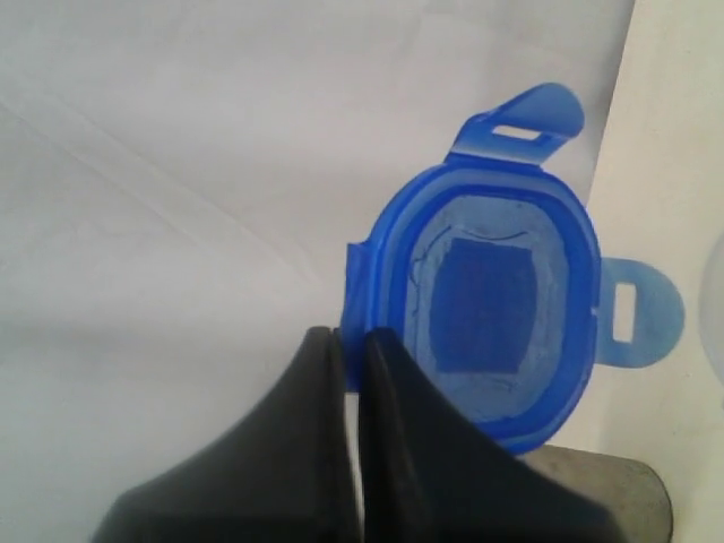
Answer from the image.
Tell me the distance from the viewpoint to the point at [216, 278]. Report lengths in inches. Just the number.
18

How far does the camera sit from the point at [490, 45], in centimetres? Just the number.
46

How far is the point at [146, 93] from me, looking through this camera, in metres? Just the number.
0.42

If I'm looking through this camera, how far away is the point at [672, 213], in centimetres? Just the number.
41

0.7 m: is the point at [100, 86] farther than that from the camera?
no

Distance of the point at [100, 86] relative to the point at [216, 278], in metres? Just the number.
0.17

